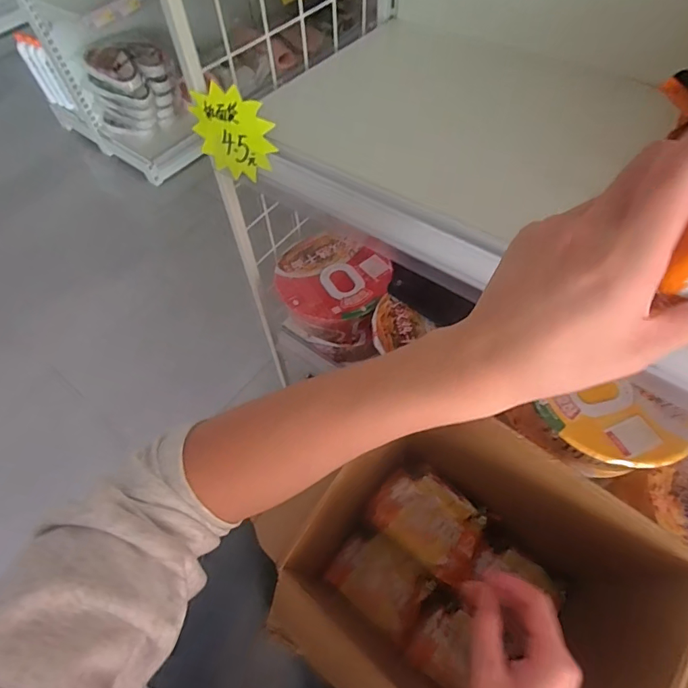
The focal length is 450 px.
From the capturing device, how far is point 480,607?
335 millimetres

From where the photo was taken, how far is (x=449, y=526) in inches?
24.65

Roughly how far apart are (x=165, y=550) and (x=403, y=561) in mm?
499

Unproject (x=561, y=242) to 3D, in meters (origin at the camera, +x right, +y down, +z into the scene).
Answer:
(0.095, -0.044, 0.195)

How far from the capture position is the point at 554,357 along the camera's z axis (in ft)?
0.68

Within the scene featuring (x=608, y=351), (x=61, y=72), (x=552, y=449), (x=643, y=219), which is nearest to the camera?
(x=643, y=219)

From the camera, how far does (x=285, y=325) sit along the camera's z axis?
0.75 metres

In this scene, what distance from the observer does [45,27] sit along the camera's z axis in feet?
4.96

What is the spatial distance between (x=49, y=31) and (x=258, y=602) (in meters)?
1.94

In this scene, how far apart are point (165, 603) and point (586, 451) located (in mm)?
365

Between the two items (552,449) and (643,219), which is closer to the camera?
(643,219)

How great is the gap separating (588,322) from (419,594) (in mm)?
557

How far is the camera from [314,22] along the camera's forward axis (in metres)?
1.76

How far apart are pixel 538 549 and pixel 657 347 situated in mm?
531

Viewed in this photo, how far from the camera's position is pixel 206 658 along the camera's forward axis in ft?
1.39

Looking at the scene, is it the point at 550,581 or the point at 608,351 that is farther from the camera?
the point at 550,581

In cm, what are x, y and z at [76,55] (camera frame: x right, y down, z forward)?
(-96.7, -104.6, 161.7)

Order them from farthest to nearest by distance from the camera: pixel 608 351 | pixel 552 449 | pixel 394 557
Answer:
pixel 394 557, pixel 552 449, pixel 608 351

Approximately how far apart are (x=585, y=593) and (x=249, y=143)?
26.69 inches

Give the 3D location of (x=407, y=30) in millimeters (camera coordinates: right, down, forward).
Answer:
(84, -414, 590)

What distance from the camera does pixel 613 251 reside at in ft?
0.57

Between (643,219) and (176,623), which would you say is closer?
(643,219)

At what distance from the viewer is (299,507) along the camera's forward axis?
0.41 meters
